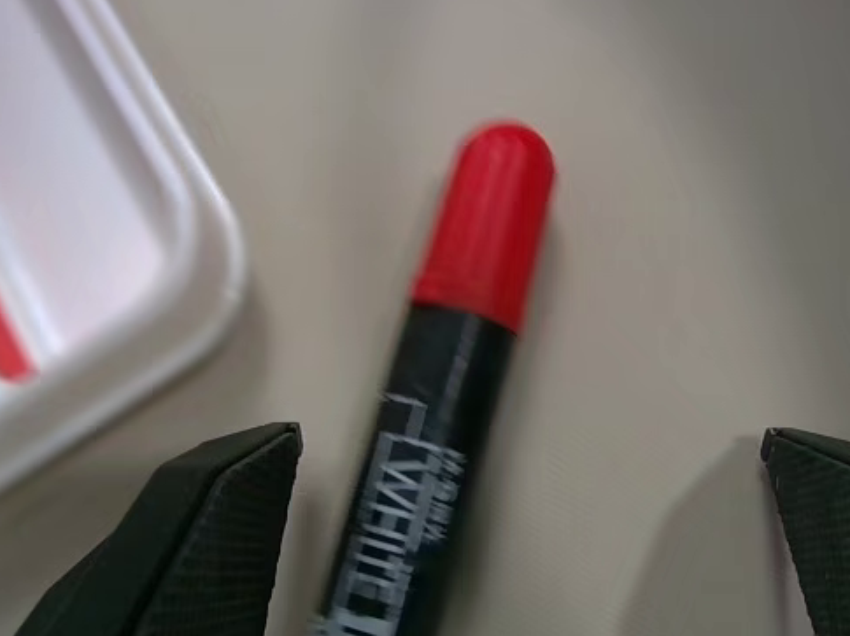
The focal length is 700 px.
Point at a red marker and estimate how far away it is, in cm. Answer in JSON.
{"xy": [428, 486], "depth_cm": 9.2}
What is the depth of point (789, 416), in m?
0.105
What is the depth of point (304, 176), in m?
0.114
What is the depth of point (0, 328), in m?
0.108
